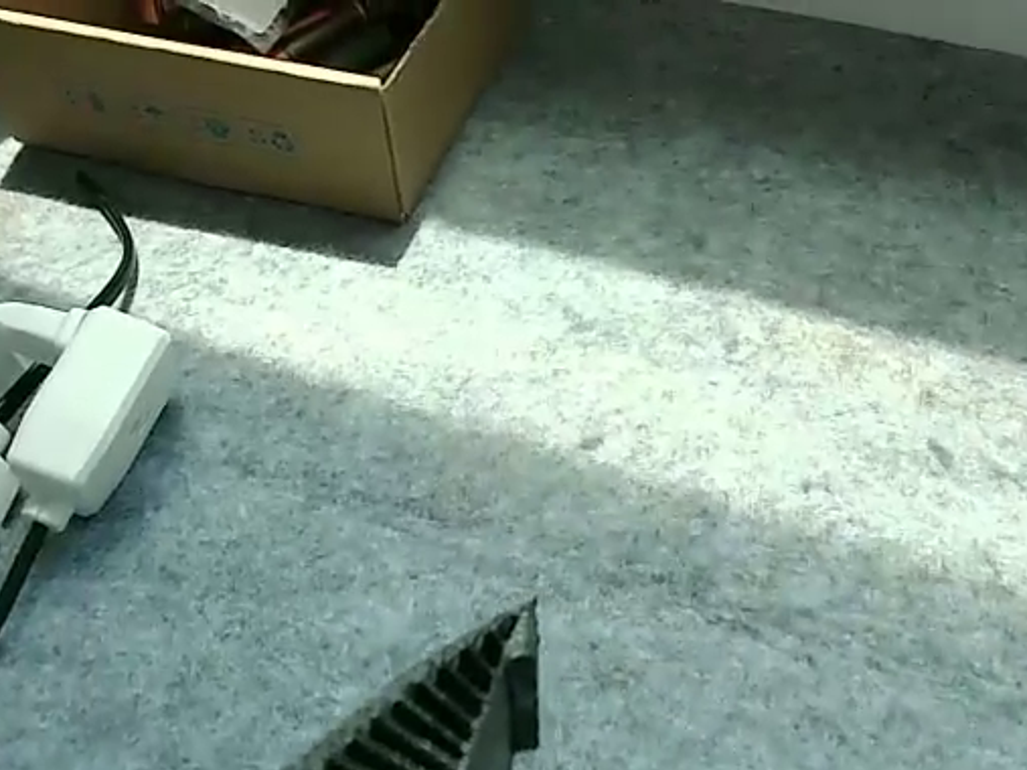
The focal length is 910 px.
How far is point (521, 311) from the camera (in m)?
0.284
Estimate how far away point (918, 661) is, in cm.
22.0
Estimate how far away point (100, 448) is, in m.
0.220
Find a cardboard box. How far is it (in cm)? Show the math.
Pixel: (225, 112)
Edges: (1, 110), (466, 110)
Size in the image = 466 - 1 = 465 px
True size ≈ 15.7 cm
Distance from the camera = focal length * true size / size in the image = 910 * 15.7 / 465 = 30.7 cm
